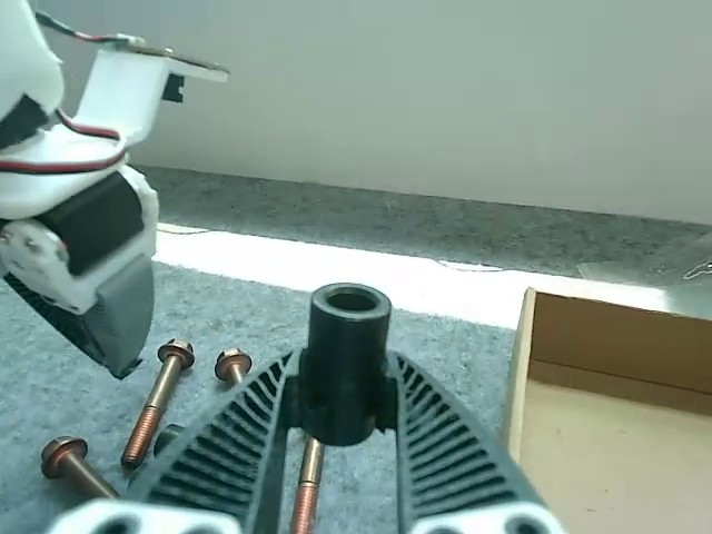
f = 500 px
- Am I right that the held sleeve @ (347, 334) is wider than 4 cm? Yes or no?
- No.
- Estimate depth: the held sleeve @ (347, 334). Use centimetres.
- It's roughly 10.9 cm from the lens.
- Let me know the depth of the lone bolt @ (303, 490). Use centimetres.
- The camera is 22.2 cm from the lone bolt @ (303, 490).
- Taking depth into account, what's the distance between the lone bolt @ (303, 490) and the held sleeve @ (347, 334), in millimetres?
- ~142 mm
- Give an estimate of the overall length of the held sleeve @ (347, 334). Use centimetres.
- I'd guess 3.9 cm.
